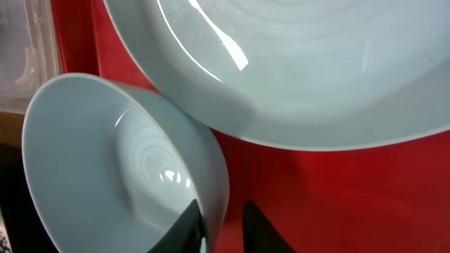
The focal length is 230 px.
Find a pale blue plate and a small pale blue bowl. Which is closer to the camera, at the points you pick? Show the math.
Pale blue plate: pixel (316, 64), depth: about 9.5 cm
Small pale blue bowl: pixel (120, 161), depth: about 15.2 cm
Comparison: 9.5 < 15.2
Closer to the camera: pale blue plate
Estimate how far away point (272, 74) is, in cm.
10.3
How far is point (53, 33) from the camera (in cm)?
16.1
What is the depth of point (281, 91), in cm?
10.2
